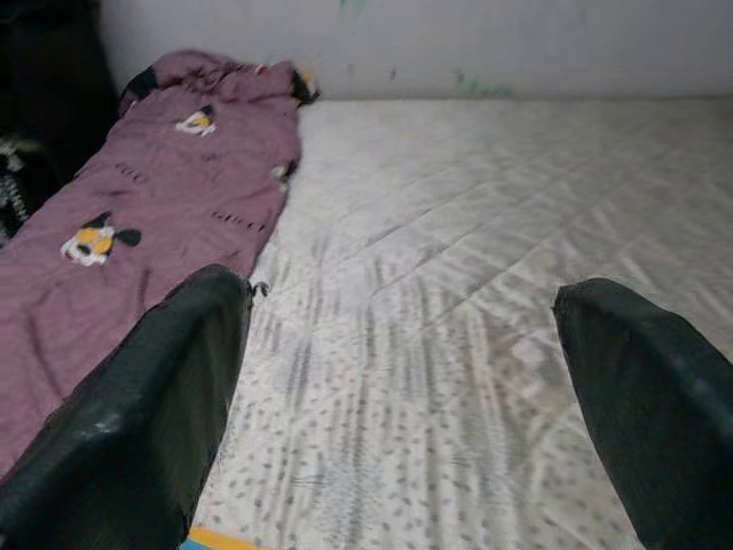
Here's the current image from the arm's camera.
- far object the spot at <606, 413> vs the spot at <226, 122>: The spot at <226, 122>.
- deeper of the spot at <53, 258> and the spot at <231, 72>: The spot at <231, 72>.
- the spot at <244, 211> distance from lens: 0.802 metres.
- line length the spot at <231, 72> to the spot at <368, 220>: 0.718 metres.
- depth of the spot at <154, 244>: 0.722 metres.
